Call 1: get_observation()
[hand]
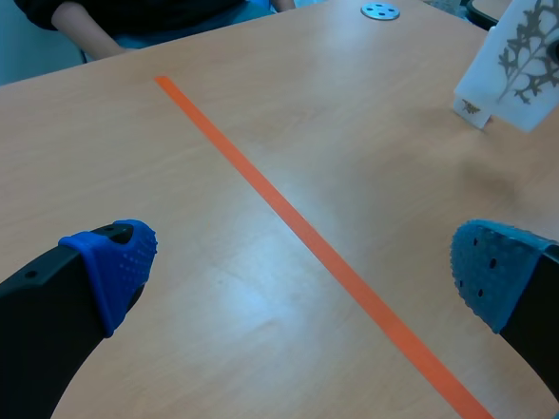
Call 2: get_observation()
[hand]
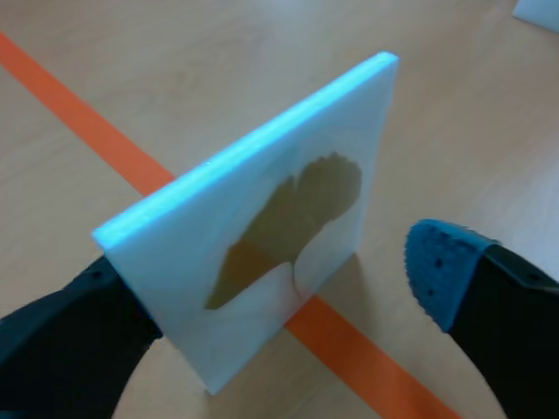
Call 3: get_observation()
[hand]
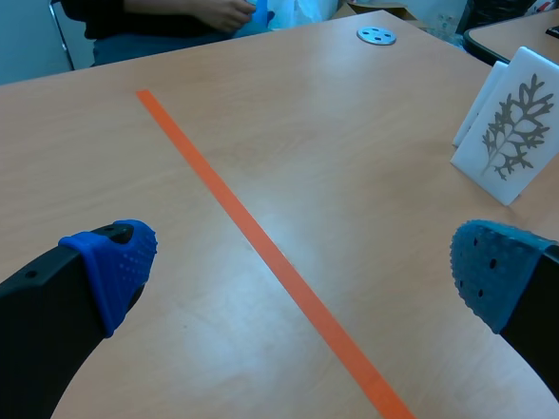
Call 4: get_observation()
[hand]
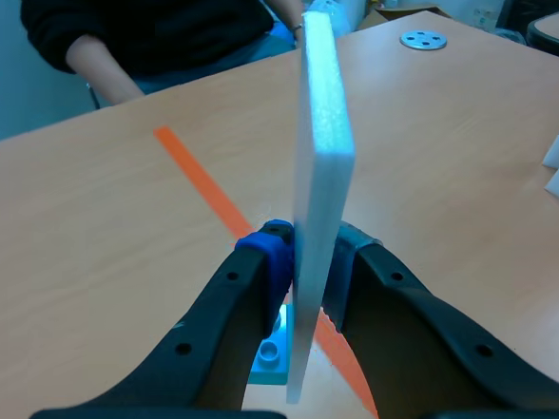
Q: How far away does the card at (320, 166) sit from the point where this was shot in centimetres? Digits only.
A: 6.3
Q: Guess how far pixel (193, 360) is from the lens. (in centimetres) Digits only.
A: 6.2
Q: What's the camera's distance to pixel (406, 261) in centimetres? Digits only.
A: 31.9
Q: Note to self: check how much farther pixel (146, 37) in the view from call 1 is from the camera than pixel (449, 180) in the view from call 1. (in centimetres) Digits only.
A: 44.2
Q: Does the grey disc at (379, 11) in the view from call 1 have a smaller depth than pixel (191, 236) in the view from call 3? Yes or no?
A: No
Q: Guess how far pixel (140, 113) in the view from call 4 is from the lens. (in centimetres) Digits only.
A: 49.3
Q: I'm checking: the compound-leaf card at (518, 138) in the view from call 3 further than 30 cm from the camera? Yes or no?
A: Yes
